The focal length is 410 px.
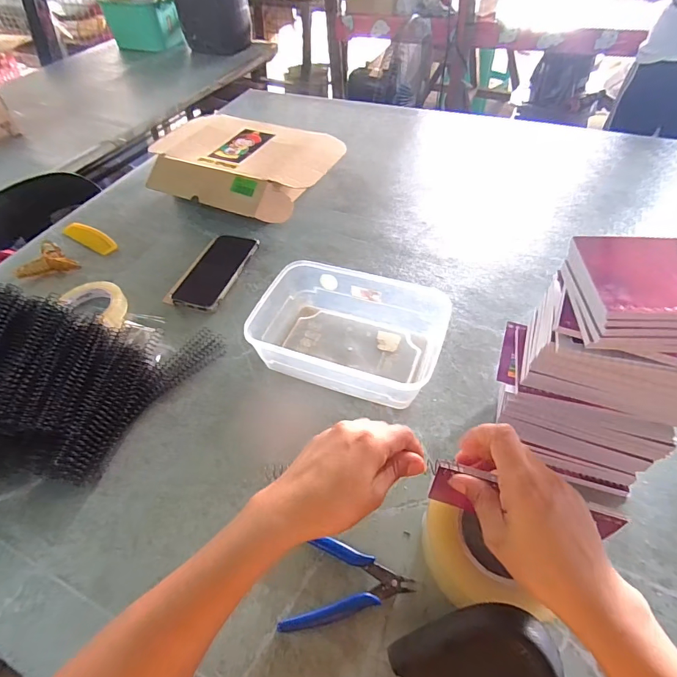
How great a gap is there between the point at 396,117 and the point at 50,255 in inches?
34.33

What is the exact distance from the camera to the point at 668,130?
1507 mm

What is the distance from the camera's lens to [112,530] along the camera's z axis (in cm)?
42.0

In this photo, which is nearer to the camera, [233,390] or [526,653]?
[526,653]

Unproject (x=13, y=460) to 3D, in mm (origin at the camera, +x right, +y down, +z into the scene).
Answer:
(-372, 139, 457)

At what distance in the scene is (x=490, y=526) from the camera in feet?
0.901

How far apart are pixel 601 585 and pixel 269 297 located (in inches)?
17.22

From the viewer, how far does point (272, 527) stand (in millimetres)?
250

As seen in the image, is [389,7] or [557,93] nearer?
[389,7]

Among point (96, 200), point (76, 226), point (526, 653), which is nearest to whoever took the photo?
point (526, 653)

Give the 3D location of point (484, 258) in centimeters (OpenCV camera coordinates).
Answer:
(23.9, -13.2, 67.8)

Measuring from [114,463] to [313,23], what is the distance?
97.04 inches

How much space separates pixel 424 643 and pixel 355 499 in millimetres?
153

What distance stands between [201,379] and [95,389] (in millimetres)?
124

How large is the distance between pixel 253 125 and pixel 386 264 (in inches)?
19.38

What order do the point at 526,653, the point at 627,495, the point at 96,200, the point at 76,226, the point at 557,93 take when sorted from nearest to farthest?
the point at 526,653, the point at 627,495, the point at 76,226, the point at 96,200, the point at 557,93

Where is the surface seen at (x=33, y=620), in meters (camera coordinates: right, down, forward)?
(-0.287, 0.265, 0.374)

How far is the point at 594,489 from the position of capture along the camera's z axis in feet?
1.396

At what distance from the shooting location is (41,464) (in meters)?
0.458

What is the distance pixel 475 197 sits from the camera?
795 mm

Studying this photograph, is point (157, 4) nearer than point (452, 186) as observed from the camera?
No

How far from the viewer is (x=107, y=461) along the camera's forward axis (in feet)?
1.541

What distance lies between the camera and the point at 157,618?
243 mm
